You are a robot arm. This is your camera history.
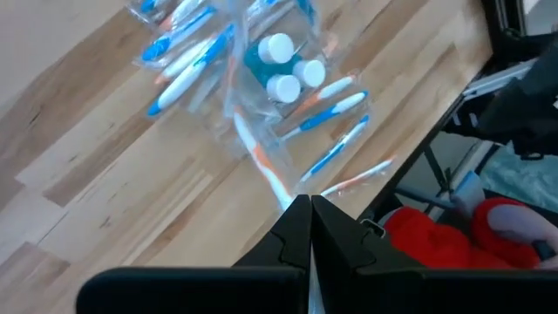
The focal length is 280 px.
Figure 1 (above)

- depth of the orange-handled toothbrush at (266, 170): 35.3 cm.
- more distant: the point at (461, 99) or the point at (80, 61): The point at (461, 99).
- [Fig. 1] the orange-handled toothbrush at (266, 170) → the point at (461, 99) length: 41.3 cm.
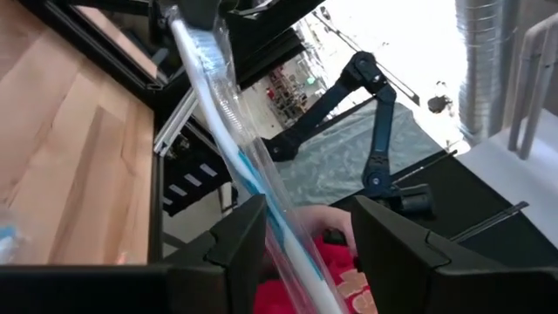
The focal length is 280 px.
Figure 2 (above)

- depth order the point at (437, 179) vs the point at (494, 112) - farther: The point at (494, 112).
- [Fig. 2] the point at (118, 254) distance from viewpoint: 28.3 cm.
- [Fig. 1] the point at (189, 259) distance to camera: 32.9 cm.
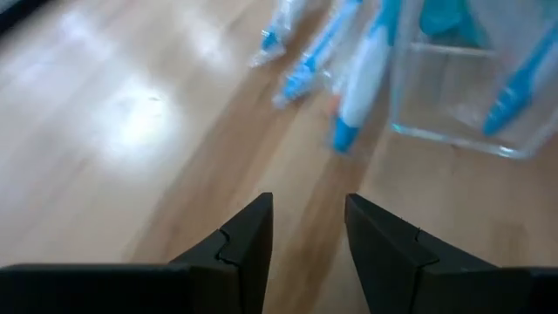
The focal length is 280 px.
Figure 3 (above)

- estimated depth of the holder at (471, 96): 13.1 cm.
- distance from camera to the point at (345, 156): 13.0 cm.
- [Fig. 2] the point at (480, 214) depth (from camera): 154.9 cm.
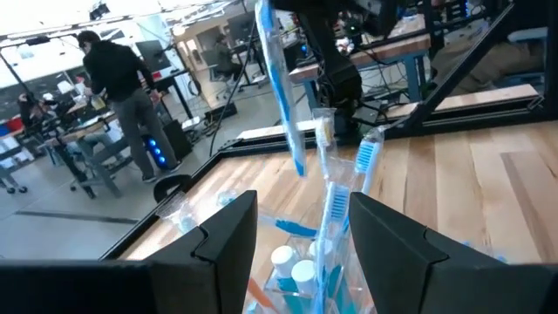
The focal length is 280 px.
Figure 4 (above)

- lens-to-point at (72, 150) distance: 309.1 cm.
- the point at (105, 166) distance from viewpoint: 330.2 cm.
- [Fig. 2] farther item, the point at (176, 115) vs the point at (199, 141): The point at (199, 141).
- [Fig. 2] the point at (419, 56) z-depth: 361.7 cm.
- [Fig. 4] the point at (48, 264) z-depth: 3.6 cm.
